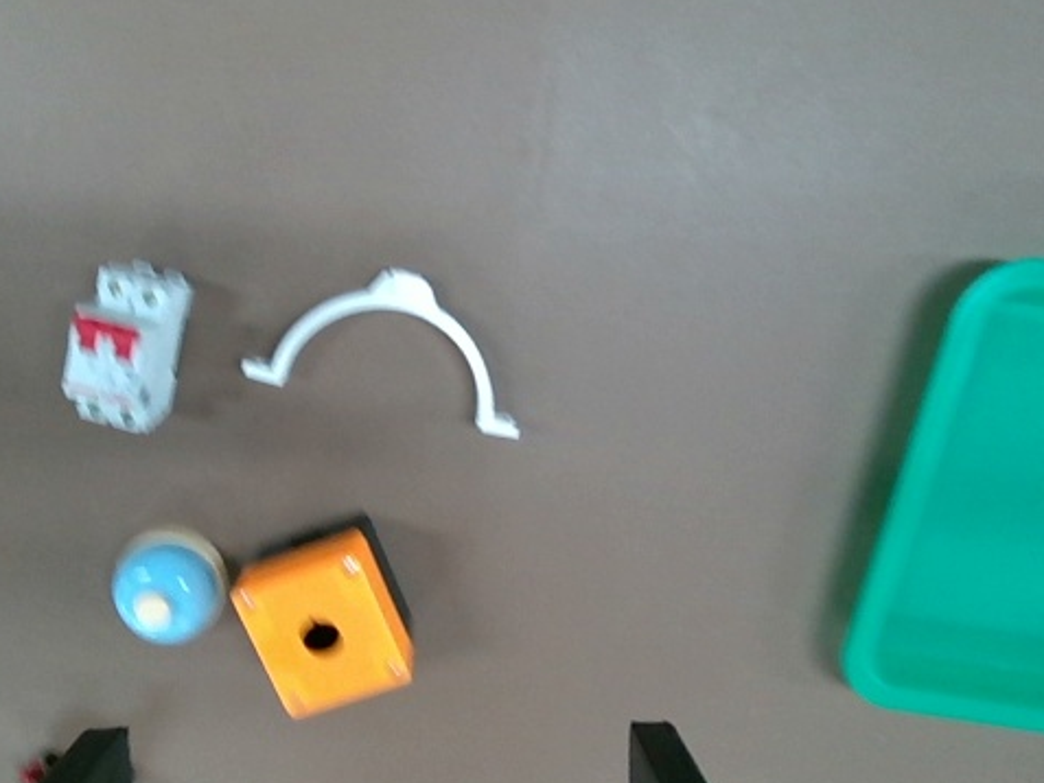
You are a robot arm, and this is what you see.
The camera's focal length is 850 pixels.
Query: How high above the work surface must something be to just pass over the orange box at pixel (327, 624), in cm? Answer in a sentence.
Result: Measured up from the work surface, the highest point of the orange box at pixel (327, 624) is at 6.5 centimetres.
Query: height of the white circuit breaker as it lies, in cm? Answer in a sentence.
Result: As it sits, the white circuit breaker is 6.8 centimetres tall.
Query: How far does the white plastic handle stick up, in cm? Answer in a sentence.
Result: In this pose, the height of the white plastic handle is 1.9 centimetres.
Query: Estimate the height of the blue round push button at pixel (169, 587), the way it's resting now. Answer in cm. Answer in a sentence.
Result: As it sits, the blue round push button at pixel (169, 587) is 4.4 centimetres tall.
